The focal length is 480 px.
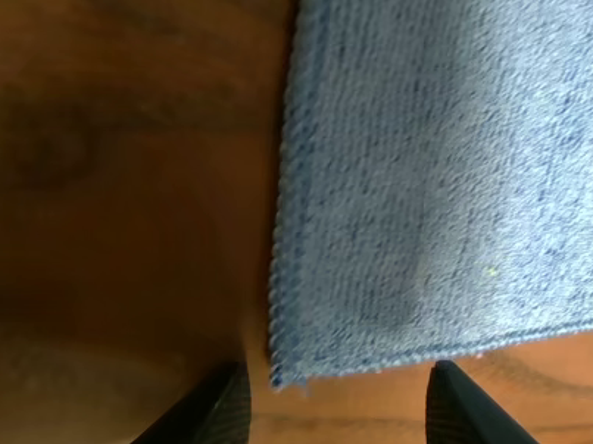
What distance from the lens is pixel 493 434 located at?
0.204ft

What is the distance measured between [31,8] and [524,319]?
0.13m

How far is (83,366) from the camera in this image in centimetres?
8.4

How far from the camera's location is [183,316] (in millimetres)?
88

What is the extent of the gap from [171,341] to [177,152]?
1.37 inches

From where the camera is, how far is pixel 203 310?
90 mm

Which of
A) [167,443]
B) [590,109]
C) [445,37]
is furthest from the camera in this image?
[590,109]

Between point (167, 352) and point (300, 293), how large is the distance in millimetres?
27

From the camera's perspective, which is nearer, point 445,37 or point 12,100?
point 12,100

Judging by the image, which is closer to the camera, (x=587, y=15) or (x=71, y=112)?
(x=71, y=112)

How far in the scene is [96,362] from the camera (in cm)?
8.4

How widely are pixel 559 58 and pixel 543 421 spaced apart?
0.12m

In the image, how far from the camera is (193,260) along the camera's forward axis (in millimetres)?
85

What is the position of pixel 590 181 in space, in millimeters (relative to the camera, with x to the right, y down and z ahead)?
(81, -11, 125)

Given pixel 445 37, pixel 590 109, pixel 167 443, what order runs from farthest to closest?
1. pixel 590 109
2. pixel 445 37
3. pixel 167 443

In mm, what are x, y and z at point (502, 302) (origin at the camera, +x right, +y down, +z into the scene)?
(56, 22, 125)

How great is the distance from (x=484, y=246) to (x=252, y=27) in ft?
0.25

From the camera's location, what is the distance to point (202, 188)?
8.2 centimetres

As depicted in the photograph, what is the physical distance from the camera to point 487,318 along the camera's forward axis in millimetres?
125

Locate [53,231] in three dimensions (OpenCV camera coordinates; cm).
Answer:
(-3.6, 0.1, 7.4)

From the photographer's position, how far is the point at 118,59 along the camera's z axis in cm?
7.0

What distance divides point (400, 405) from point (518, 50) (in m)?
0.09

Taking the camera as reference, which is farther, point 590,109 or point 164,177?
point 590,109
